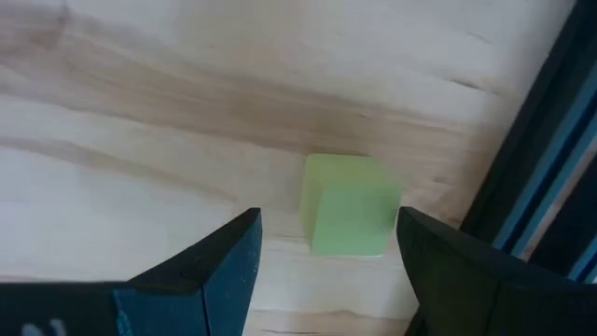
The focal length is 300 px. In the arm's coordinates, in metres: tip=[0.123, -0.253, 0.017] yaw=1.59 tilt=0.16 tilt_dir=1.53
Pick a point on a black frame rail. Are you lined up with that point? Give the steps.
Black frame rail: pixel (550, 159)
Where the gripper would land: (330, 221)
Offset right in the picture ≈ 0.094 m
Offset up in the picture ≈ 0.016 m
Picture right, in the arm's axes = (cos(yaw), sin(yaw)) = (cos(1.59), sin(1.59)) = (-0.019, 1.000)
Picture up, in the arm's axes = (-sin(yaw), cos(yaw)) = (-1.000, -0.019)
Move = offset right × picture right + offset up × picture up = 0.094 × (-0.019, 1.000) + 0.016 × (-1.000, -0.019) = (-0.018, 0.094) m
Goal = tip + move = (0.123, -0.253) + (-0.018, 0.094) = (0.105, -0.159) m
Length of the move = √((-0.018)² + 0.094²) = 0.096 m
Lined up (within 0.02 m)? 0.096 ≥ 0.02, so no
